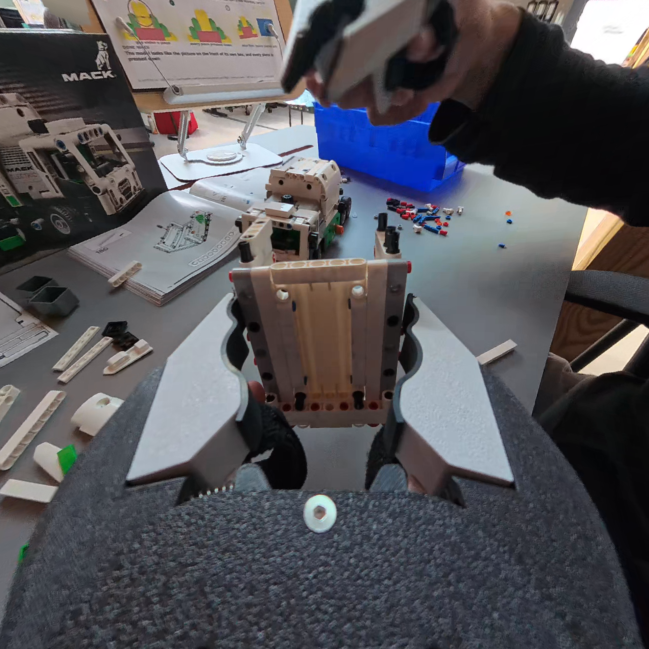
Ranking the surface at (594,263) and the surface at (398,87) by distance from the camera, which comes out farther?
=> The surface at (594,263).
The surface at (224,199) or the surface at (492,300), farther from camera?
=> The surface at (224,199).
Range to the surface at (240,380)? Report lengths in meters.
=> 0.083 m.
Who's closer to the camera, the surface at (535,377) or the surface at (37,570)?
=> The surface at (37,570).
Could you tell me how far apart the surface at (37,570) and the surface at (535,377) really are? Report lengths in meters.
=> 0.300 m.
